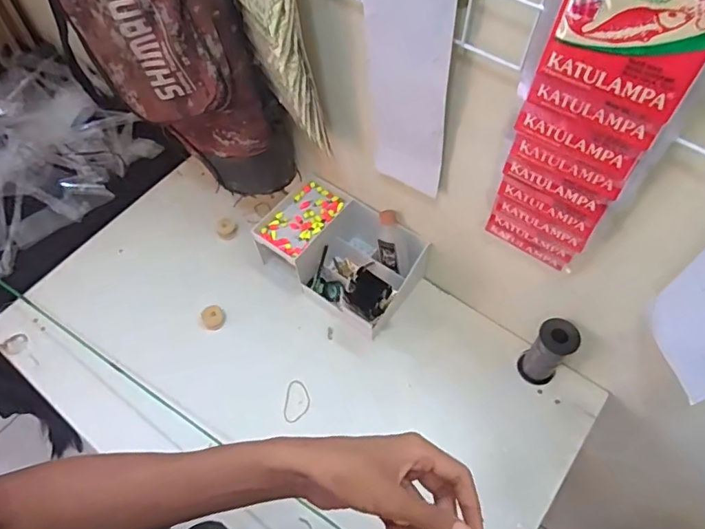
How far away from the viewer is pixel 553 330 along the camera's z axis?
2.128ft

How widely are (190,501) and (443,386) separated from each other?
44.1cm

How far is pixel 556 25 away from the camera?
1.204 feet

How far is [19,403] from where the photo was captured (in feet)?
3.114

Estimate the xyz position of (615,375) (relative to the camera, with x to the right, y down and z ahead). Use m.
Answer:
(0.354, 0.150, 0.698)

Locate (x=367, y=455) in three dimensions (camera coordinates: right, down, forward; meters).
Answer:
(0.011, 0.140, 0.377)

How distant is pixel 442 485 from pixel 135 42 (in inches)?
21.39

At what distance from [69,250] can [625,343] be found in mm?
852

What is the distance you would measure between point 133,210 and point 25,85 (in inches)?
16.39

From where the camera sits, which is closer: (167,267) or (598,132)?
(598,132)

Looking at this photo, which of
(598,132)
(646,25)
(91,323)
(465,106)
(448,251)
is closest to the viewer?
(646,25)

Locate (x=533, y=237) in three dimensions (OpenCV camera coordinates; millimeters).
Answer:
(198, -30, 562)

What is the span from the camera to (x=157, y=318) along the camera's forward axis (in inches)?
34.18

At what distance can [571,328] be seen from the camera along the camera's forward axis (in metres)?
0.640

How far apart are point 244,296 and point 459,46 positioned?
0.532m

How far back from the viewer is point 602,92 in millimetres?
373

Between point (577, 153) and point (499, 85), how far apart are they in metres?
0.108

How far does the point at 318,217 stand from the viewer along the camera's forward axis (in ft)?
2.573

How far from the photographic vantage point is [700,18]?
312mm

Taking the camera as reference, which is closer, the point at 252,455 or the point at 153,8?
the point at 252,455

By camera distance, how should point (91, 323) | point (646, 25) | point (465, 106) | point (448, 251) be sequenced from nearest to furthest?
point (646, 25) → point (465, 106) → point (448, 251) → point (91, 323)

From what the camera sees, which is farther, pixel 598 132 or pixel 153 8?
pixel 153 8

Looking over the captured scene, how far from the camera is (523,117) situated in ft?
1.438
